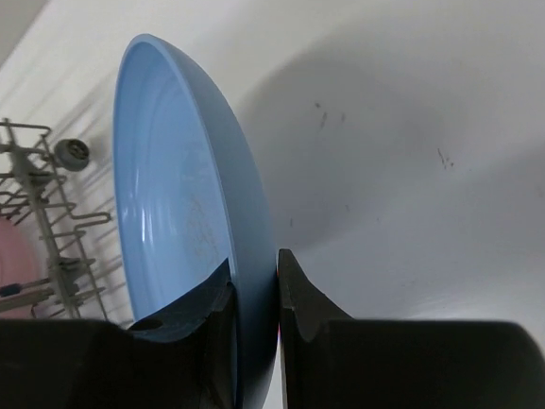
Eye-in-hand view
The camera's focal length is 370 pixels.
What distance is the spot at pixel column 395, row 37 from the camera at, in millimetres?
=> ~250 millimetres.
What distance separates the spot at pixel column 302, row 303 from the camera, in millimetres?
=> ~89 millimetres.
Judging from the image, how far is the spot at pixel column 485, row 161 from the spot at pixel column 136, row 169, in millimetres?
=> ~221 millimetres.
